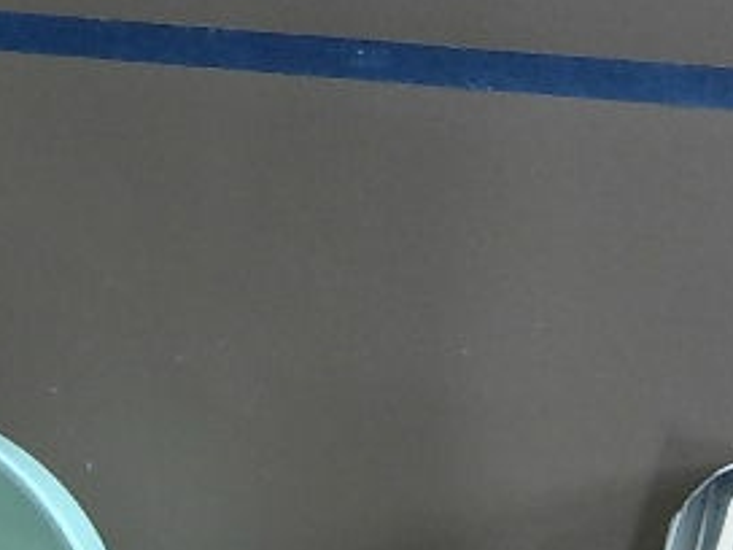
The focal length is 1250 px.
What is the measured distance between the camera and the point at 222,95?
0.323 meters

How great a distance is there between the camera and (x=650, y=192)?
307 mm

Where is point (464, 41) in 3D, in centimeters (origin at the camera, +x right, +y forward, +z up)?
(2.5, 31.4, 5.8)

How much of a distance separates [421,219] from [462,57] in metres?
0.041

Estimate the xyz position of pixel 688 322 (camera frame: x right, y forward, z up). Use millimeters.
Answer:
(80, 306, -12)

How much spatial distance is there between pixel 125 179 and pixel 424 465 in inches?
4.17

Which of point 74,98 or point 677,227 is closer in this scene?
point 677,227

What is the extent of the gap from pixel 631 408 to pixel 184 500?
118 mm

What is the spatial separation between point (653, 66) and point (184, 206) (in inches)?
4.84

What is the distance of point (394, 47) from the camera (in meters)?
0.317

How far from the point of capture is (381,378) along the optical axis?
317 mm

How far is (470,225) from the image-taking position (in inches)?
12.36

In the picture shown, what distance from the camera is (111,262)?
1.075ft

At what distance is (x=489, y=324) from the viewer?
0.313 m

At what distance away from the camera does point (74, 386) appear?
1.082ft

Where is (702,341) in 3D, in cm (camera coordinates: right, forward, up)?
(8.4, 30.5, -1.6)

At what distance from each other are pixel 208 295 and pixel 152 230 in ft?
0.072

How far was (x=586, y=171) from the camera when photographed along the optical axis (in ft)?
1.016

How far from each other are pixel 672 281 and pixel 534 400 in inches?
1.78

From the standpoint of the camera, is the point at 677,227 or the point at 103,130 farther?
the point at 103,130
